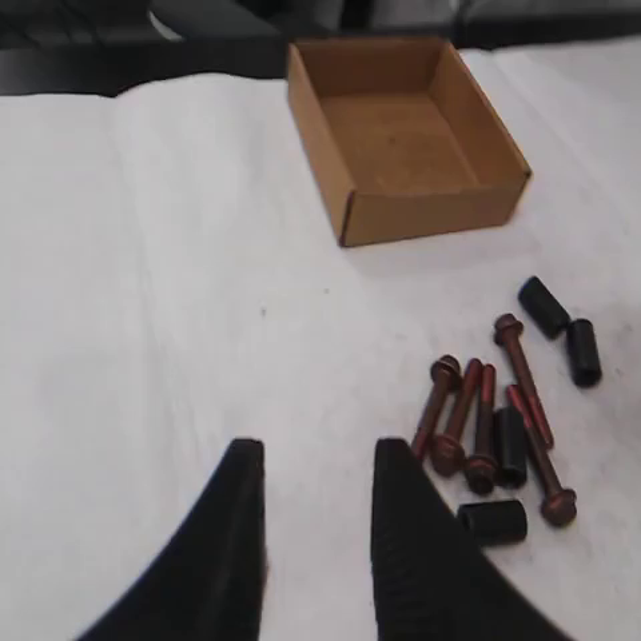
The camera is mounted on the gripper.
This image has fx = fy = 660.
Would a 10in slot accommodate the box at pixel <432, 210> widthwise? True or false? True.
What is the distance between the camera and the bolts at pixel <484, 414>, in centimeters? 34.5cm.
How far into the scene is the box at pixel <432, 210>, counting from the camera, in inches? 16.5in.
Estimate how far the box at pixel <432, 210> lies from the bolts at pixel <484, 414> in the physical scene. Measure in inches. 5.5in.
